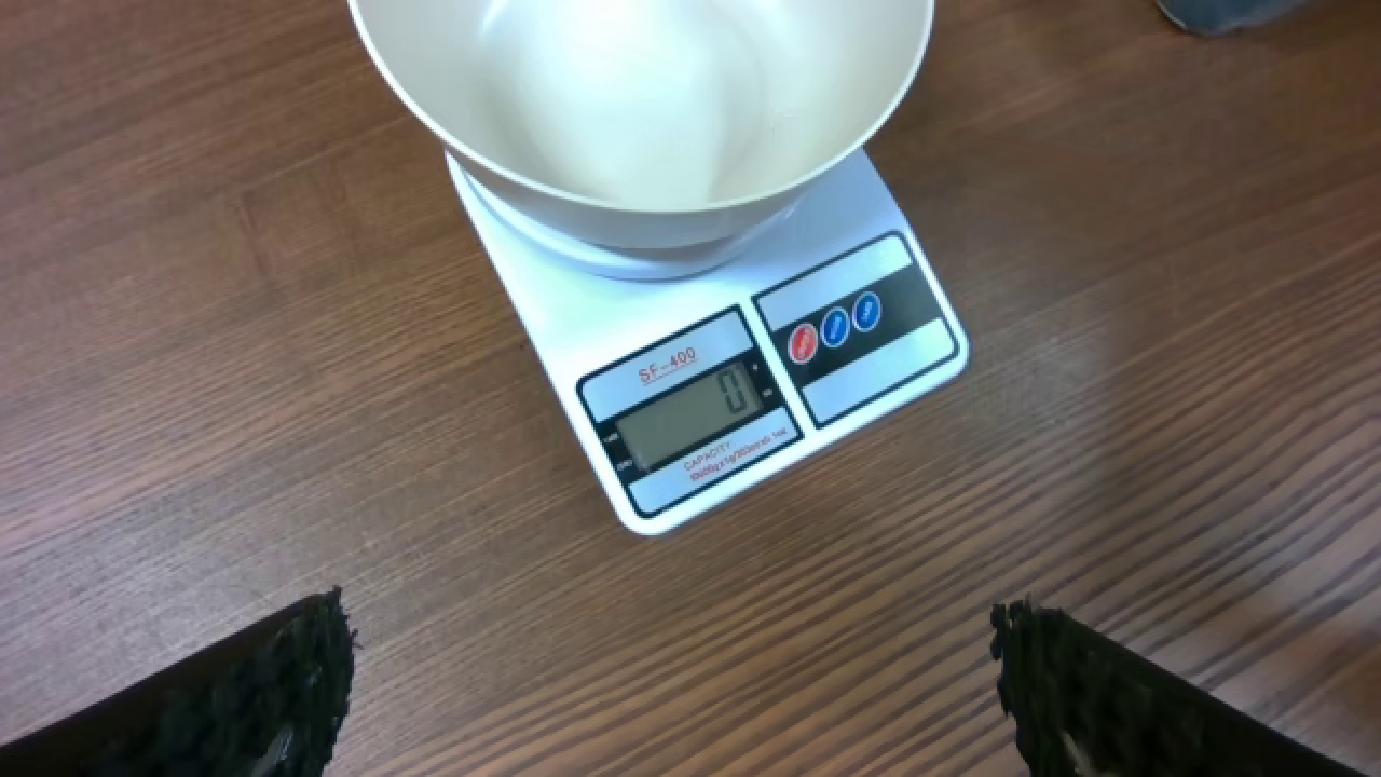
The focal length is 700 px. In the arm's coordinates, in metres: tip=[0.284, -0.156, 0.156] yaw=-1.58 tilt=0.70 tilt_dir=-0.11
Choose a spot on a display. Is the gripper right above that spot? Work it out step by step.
Display: at (713, 402)
Going straight down, the gripper lands at: (651, 587)
Offset right in the image ≈ 0.020 m
Offset up in the image ≈ 0.066 m
Image right, in the arm's axes = (cos(yaw), sin(yaw)) = (cos(-1.58), sin(-1.58)) = (-0.009, -1.000)
Image up, in the arm's axes = (-sin(yaw), cos(yaw)) = (1.000, -0.009)
Move = offset right × image right + offset up × image up = 0.020 × (-0.009, -1.000) + 0.066 × (1.000, -0.009) = (0.066, -0.021) m
Goal = tip + move = (0.284, -0.156) + (0.066, -0.021) = (0.350, -0.177) m
Distance to move = √(0.066² + (-0.021)²) = 0.069 m
Lined up (within 0.02 m)? 0.069 ≥ 0.02, so no
